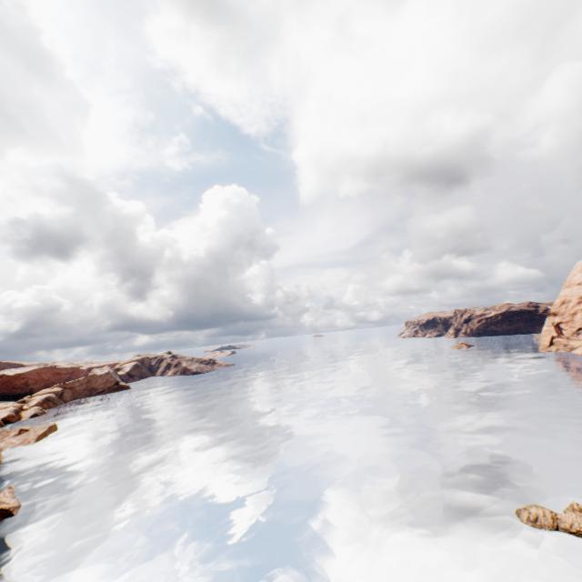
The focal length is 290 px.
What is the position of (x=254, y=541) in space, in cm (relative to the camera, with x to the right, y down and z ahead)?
(-279, 1895, 2202)

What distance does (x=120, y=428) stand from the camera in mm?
56312

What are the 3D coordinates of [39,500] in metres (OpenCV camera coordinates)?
(-27.60, 23.00, 31.94)

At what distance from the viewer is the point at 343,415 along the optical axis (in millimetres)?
49281

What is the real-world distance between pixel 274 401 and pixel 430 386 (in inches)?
1330

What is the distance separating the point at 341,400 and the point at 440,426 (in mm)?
21591

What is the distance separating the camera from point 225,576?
19.2 meters

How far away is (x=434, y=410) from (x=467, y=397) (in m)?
9.38

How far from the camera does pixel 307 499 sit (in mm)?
26516

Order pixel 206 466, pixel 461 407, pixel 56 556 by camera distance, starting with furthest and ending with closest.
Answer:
pixel 461 407 → pixel 206 466 → pixel 56 556

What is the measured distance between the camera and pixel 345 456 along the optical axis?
113 ft

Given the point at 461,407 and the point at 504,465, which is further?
the point at 461,407

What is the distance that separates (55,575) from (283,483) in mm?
18477

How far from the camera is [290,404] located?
60.2 m

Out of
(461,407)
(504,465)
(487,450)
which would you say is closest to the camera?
(504,465)

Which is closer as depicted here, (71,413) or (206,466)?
(206,466)

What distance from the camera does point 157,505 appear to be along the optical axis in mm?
28359

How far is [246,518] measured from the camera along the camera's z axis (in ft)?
81.5

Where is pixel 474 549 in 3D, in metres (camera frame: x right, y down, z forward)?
(11.95, 16.88, 18.98)

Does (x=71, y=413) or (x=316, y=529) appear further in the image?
(x=71, y=413)

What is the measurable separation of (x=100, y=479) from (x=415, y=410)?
45.3 metres

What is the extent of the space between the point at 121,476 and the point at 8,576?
1457 cm

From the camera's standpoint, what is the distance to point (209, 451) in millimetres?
40219
